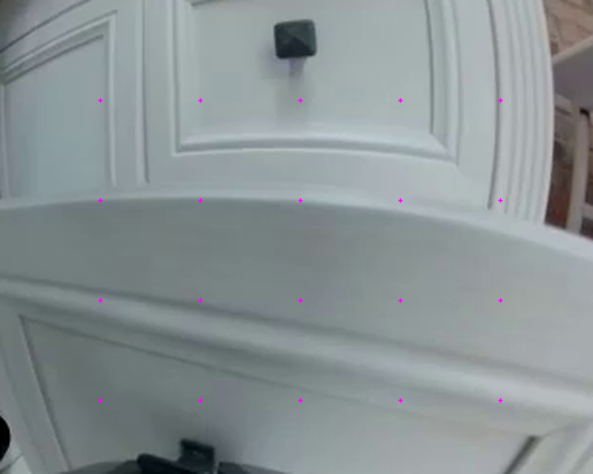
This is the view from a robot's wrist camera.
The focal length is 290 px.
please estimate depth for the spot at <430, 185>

8.6 inches

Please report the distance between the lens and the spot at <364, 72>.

8.6 inches

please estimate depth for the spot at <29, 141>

10.4 inches

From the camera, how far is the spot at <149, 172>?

9.7 inches

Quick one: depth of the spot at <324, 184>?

9.0 inches

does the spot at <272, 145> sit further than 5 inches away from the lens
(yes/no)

yes

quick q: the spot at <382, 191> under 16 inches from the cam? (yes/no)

yes

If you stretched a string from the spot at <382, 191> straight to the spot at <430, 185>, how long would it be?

1.3 inches

